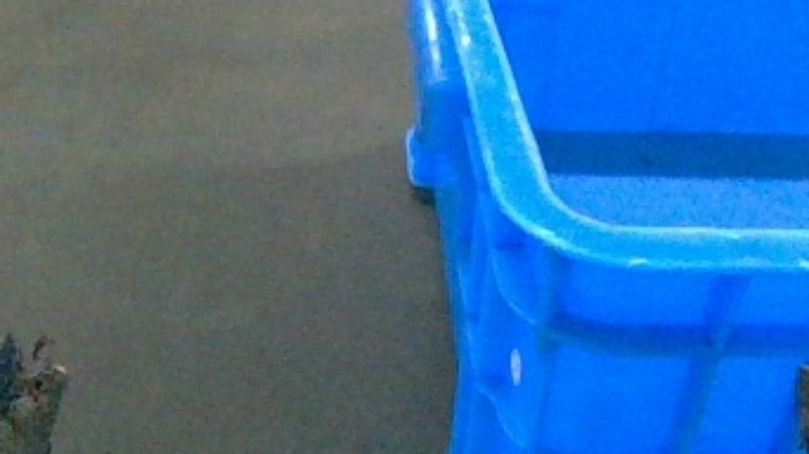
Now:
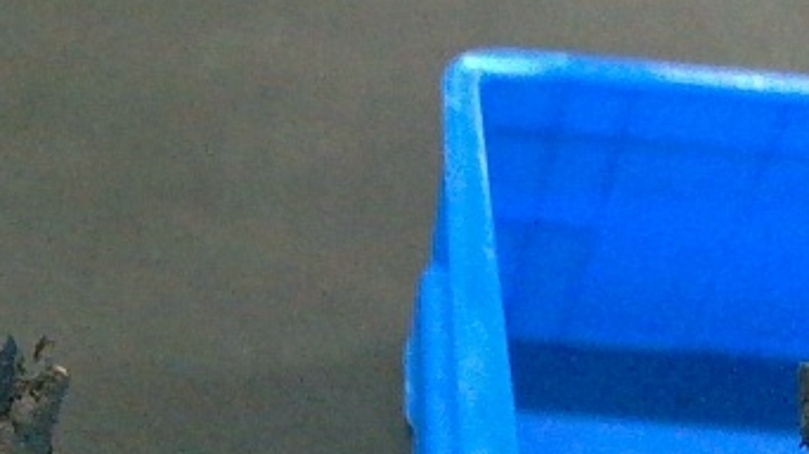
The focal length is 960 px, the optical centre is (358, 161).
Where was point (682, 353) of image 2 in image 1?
[643, 126]
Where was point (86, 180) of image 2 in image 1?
[114, 56]
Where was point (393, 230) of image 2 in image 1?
[388, 77]
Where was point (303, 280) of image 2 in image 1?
[312, 110]
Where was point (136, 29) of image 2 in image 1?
out of view
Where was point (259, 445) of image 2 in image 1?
[283, 208]
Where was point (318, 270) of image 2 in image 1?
[324, 103]
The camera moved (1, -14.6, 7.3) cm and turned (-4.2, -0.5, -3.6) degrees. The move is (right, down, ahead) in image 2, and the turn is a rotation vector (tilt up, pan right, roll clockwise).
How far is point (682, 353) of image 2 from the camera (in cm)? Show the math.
In image 1: (643, 126)
Lens distortion: small
Corrected for the turn = (643, 126) rotated by (4.2, 0.5, 3.6) degrees = (657, 73)
Parallax in y = 73 − 353 = -280 px
Pixels from centre = 73 − 161 = -88 px
Depth = (focal length × move down − pixels from centre × move ahead) ÷ parallax = (960 × (-14.6) − (-88) × 7.3) ÷ (-280) = (-14016 − (-642.4)) ÷ (-280) = -13373.6 ÷ (-280) = 47.8 cm
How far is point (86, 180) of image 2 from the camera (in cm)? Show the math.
In image 1: (114, 56)
Lens distortion: small
Corrected for the turn = (114, 56) rotated by (4.2, 0.5, 3.6) degrees = (130, -31)
Parallax in y = -31 − 180 = -211 px
Pixels from centre = -31 − 161 = -192 px
Depth = (focal length × move down − pixels from centre × move ahead) ÷ parallax = (960 × (-14.6) − (-192) × 7.3) ÷ (-211) = (-14016 − (-1401.6)) ÷ (-211) = -12614.4 ÷ (-211) = 59.8 cm
